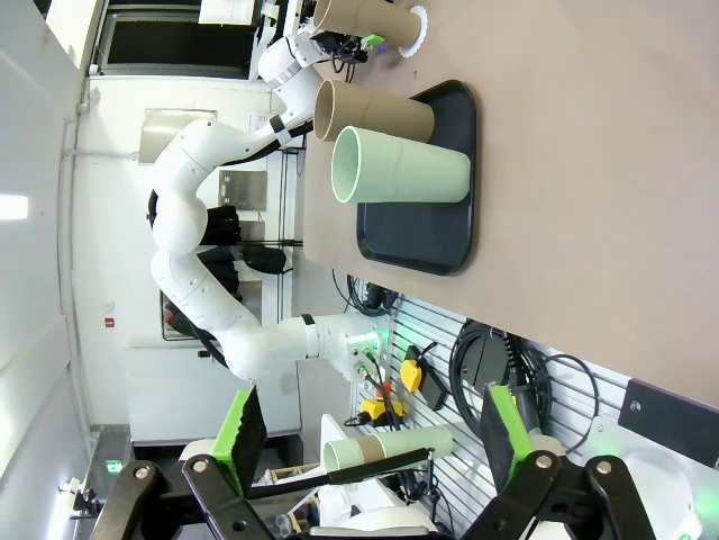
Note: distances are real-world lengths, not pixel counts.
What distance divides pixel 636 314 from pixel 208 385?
439.2cm

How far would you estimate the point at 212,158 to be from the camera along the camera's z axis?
2.359 ft

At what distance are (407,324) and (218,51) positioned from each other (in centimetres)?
436.7

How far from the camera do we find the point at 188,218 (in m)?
0.728

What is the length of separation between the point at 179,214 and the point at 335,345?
48.7 centimetres

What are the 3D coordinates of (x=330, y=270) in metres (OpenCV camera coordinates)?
(-0.249, -0.085, 3.423)

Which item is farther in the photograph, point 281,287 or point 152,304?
point 281,287

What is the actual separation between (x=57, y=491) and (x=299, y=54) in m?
3.793

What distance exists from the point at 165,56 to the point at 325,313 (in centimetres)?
333.3

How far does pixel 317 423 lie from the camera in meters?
3.966

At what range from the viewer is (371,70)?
2.416 ft

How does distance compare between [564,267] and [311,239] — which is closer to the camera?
[564,267]

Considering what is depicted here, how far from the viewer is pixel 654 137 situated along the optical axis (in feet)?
0.854

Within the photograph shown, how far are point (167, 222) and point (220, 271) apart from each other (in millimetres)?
3298

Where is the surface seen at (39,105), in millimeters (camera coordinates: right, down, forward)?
(-2625, -1435, 2361)

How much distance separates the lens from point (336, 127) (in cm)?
49.3

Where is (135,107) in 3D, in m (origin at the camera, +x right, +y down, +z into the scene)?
(-2.354, -1.810, 3.550)

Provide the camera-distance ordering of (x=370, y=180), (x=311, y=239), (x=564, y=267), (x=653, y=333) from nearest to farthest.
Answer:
(x=653, y=333), (x=564, y=267), (x=370, y=180), (x=311, y=239)

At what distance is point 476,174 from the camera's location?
18.80 inches

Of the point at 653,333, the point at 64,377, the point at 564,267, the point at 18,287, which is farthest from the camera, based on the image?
the point at 64,377

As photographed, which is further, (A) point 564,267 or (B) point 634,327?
(A) point 564,267

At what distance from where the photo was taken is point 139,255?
377.1 cm

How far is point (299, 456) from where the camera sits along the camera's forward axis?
4598mm
